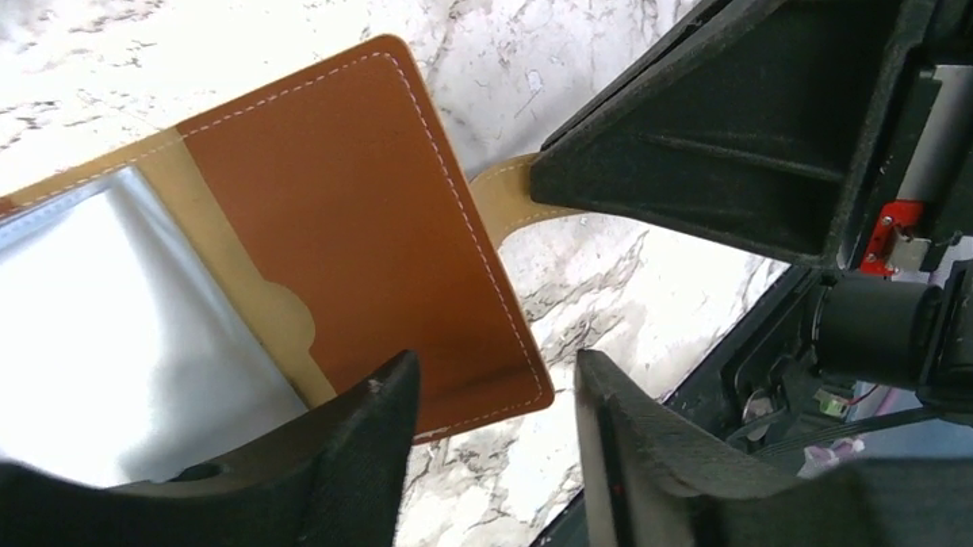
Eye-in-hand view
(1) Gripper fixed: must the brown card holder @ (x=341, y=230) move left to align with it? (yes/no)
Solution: no
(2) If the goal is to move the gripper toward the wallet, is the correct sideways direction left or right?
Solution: left
